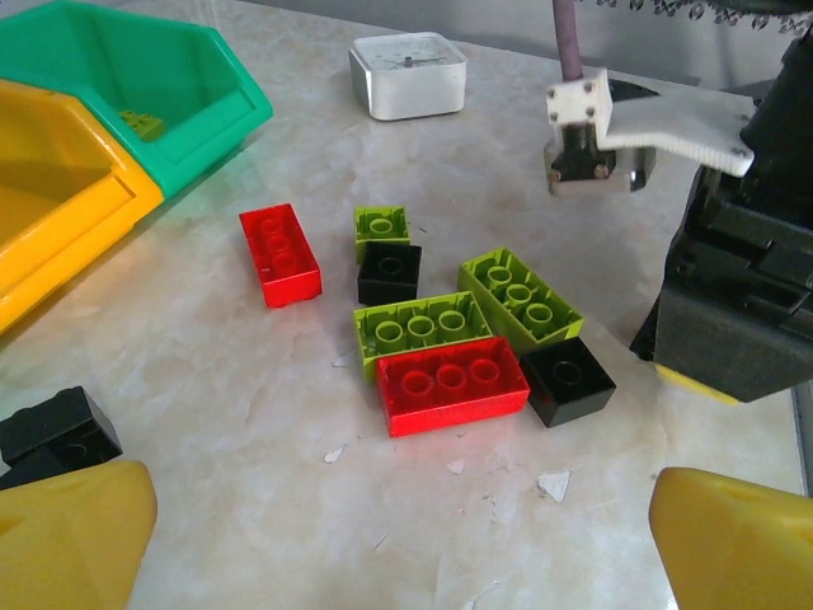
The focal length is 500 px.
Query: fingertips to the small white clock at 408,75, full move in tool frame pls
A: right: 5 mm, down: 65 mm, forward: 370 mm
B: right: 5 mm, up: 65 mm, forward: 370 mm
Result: B: right: 5 mm, up: 65 mm, forward: 370 mm
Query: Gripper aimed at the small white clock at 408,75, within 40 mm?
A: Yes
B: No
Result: B: No
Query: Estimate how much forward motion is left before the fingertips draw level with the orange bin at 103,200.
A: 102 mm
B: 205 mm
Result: B: 205 mm
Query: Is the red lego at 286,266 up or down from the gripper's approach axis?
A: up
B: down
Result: B: down
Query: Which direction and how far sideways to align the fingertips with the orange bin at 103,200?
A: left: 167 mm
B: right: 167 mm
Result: A: left: 167 mm
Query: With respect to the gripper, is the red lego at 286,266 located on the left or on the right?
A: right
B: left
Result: B: left
